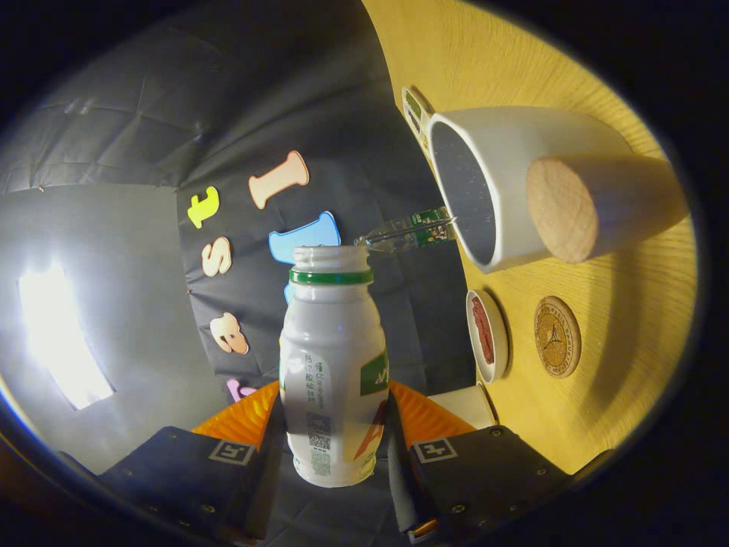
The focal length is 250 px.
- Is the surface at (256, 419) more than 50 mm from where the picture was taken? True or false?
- True
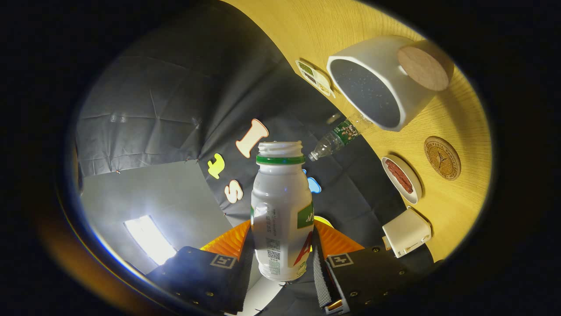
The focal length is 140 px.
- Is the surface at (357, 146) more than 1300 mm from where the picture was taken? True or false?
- False
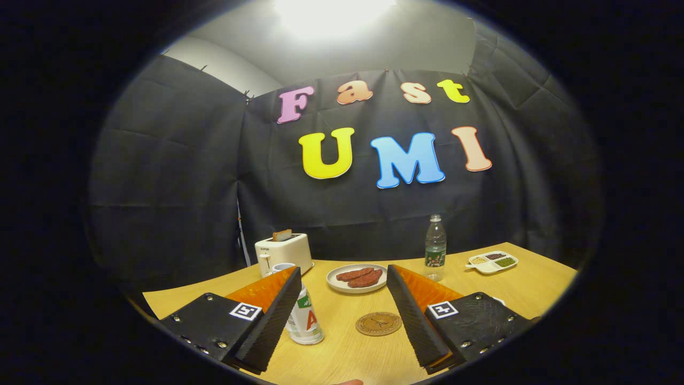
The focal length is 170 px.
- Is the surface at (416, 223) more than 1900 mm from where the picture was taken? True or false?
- False
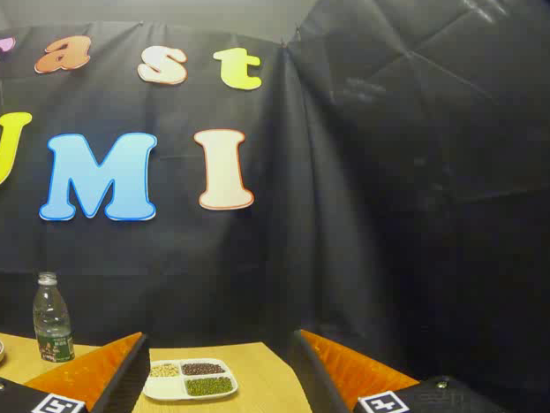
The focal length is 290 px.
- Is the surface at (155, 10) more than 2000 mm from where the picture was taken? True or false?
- False
